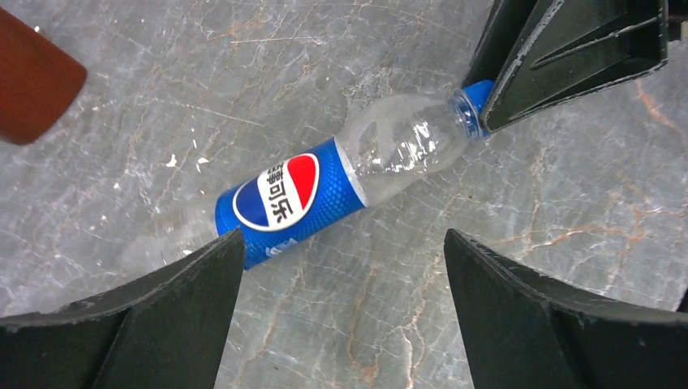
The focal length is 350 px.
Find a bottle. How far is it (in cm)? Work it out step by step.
Position in the image: (407, 137)
Endpoints: (297, 155), (332, 223)
Span in pixels = √((332 − 297)² + (223 − 155)²) = 76 px
True span ≈ 4.1 cm
Distance = focal length × true span ÷ span in pixels = 350 × 4.1 ÷ 76 = 18.9 cm
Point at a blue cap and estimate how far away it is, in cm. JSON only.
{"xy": [479, 91], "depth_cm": 18.6}
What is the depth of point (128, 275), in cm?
25.0
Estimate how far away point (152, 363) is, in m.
0.079
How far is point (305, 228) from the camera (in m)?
0.186
